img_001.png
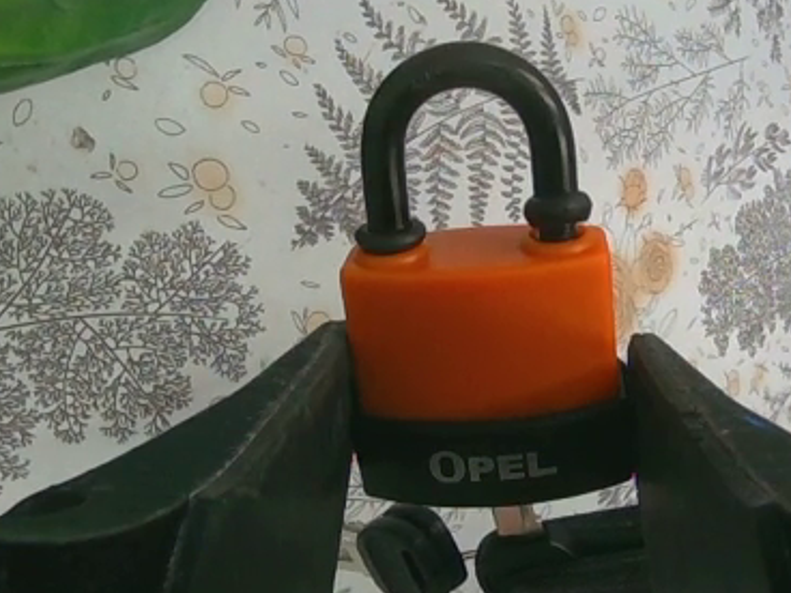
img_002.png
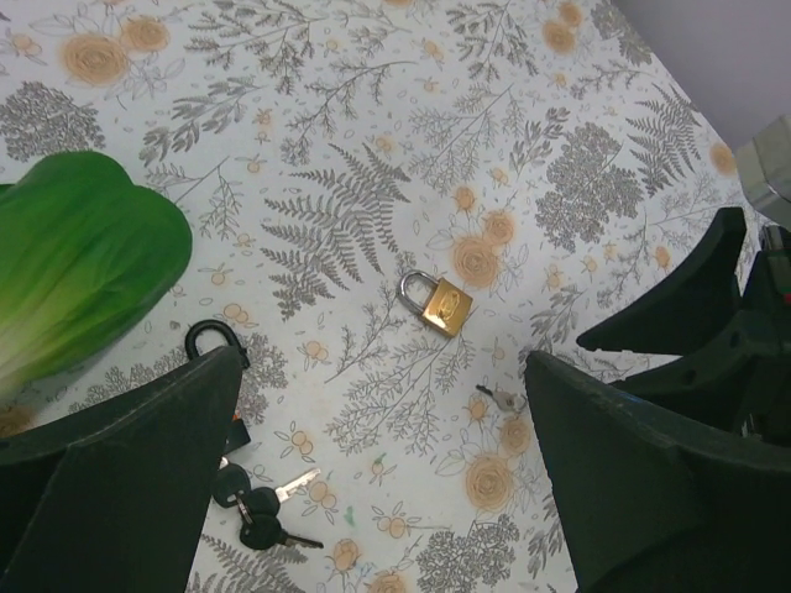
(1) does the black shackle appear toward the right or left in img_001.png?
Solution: right
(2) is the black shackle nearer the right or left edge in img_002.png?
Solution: left
